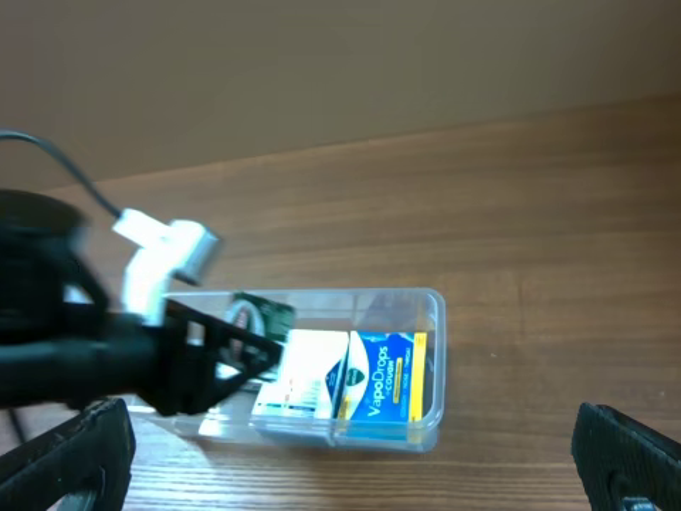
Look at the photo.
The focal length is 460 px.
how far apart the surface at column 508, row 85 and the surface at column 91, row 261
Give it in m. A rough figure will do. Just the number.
0.68
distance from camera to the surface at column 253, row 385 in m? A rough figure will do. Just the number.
0.49
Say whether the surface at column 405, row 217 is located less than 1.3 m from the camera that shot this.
yep
